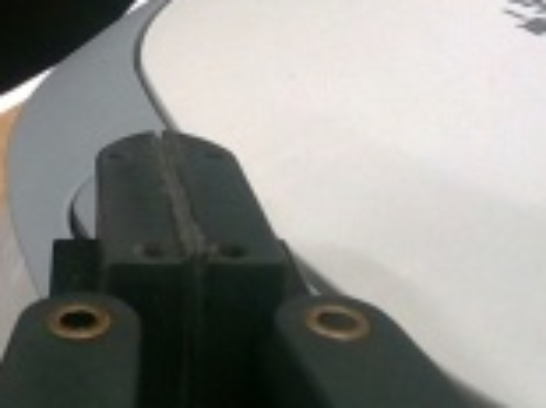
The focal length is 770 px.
(1) From this vantage point, how far off is the point at 234,184, in inches? No need to be exact.
Solution: 4
(2) What depth does the camera see the point at 445,381 at, in inches? No need to be exact.
Solution: 3
(3) Quick one: depth of the point at 540,258, in inches? No need to be exact.
Solution: 5
